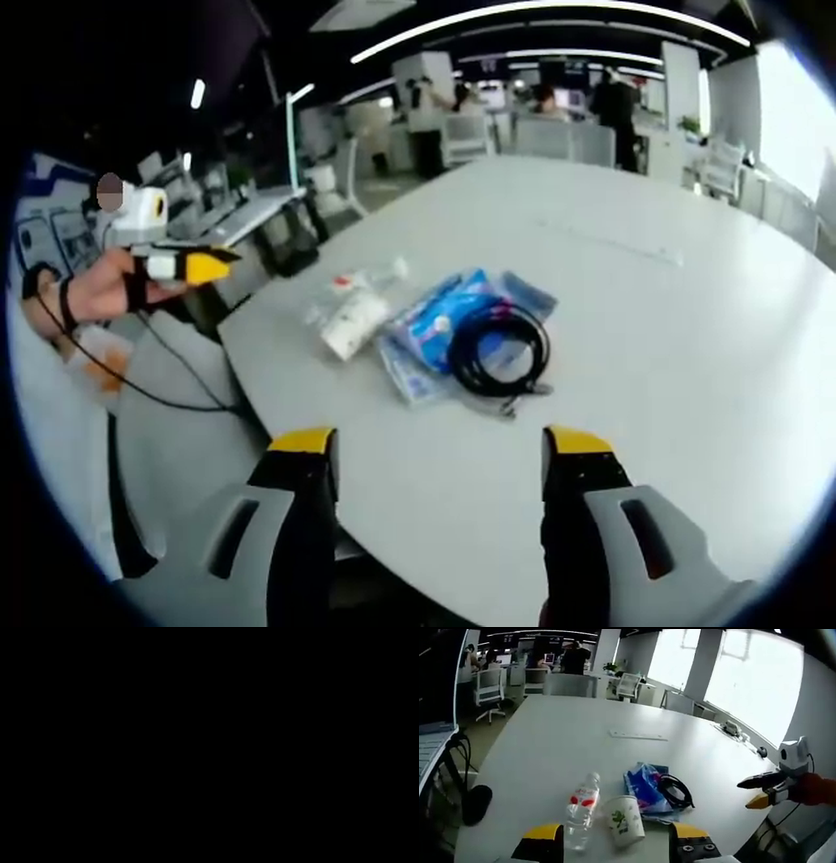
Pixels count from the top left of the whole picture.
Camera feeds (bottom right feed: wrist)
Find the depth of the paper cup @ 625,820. Approx. 9.7 inches
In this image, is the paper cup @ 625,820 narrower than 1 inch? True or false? False
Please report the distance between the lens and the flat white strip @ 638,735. Approx. 26.8 inches
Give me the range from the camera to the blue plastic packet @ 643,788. Approx. 14.0 inches
